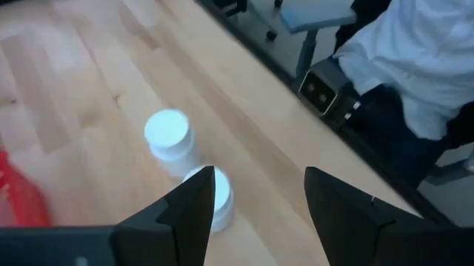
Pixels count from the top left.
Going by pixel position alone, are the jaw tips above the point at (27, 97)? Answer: No.
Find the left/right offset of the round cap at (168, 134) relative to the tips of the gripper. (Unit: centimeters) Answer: Lining my fingers up with the round cap at (168, 134) takes a sideways move of 6.5 centimeters to the left.
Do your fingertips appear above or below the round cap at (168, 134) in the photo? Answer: In the photo, the fingertips are below the round cap at (168, 134).
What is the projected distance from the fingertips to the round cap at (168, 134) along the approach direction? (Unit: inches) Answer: Looking down the gripper's axis, the fingertips are behind the round cap at (168, 134) by 3.1 inches.
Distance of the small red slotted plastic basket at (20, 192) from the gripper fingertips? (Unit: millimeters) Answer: The gap between the jaw tips and the small red slotted plastic basket at (20, 192) is about 200 millimeters.
